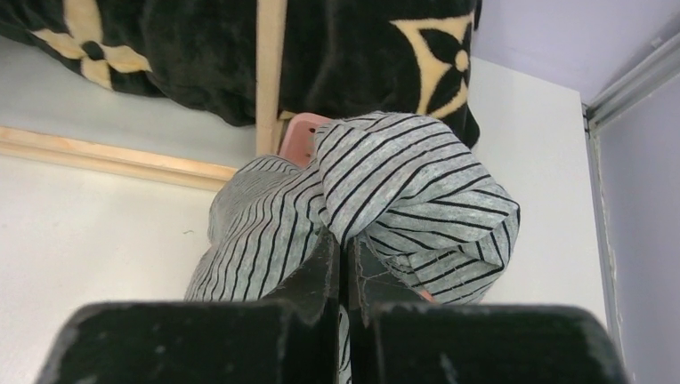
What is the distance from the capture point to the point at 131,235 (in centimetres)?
39.6

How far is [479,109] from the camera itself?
56.4 centimetres

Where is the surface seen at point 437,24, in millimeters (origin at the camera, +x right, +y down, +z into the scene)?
(93, -160, 361)

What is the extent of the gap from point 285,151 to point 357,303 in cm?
31.0

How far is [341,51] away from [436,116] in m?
0.112

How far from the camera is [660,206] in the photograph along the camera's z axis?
49.7 cm

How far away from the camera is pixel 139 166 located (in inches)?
15.66

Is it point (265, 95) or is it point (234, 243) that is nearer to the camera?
point (234, 243)

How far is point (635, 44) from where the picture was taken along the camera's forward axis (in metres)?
0.552

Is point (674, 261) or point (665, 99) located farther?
point (665, 99)

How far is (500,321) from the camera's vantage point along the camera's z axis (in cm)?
3.3

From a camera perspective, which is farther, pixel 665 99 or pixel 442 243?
pixel 665 99

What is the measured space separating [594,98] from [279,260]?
0.689m

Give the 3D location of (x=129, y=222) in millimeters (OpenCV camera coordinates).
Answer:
(-217, 32, 400)

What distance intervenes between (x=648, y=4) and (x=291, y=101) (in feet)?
1.649

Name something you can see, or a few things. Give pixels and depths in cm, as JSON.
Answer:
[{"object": "grey-and-white striped underwear", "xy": [401, 187], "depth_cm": 12.6}]

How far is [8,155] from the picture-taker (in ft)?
1.296

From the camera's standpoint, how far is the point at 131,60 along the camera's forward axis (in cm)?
41.5
